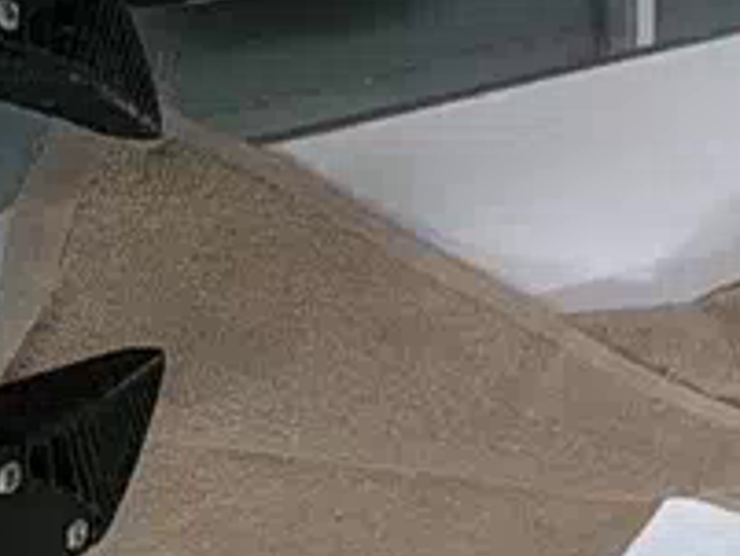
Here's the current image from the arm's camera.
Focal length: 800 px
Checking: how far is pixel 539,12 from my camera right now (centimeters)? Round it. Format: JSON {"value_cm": 132}
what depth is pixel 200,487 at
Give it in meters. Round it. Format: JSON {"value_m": 0.31}
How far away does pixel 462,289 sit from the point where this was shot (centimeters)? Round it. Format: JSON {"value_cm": 31}
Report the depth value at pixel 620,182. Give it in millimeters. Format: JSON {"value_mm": 326}
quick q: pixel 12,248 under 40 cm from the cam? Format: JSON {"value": true}
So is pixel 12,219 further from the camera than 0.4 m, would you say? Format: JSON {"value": false}
